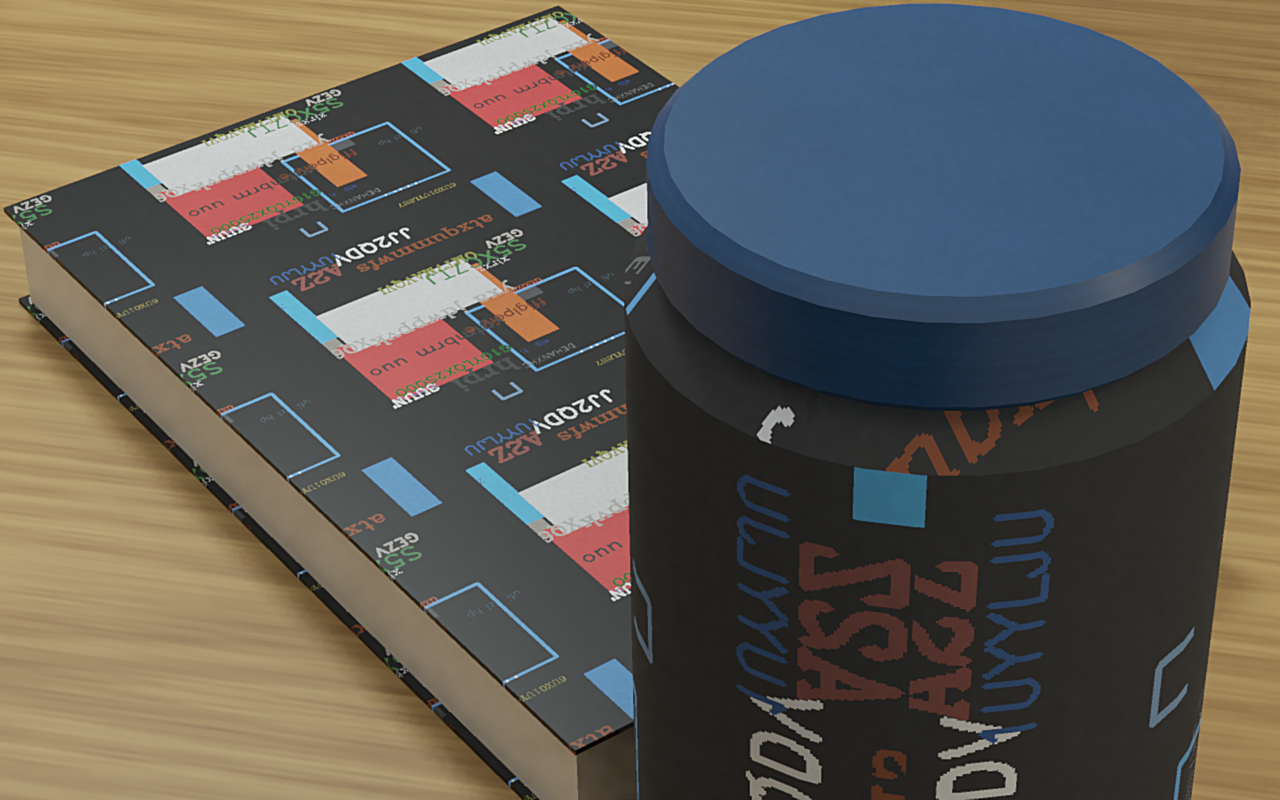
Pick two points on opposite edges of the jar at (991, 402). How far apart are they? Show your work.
Physical size: about 7.0 cm
Edge pixels: (626, 402), (1239, 402)
Apparent size = 1239 - 626 = 613 px
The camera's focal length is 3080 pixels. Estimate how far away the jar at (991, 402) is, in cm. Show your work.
Depth = focal length * physical size / apparent size = 3080 * 7.0 / 613 = 35.2 cm
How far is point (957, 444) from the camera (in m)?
0.332
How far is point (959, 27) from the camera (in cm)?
36.9
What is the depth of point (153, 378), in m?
0.509
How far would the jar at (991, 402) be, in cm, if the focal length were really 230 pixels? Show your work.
Depth = focal length * physical size / apparent size = 230 * 7.0 / 613 = 2.6 cm
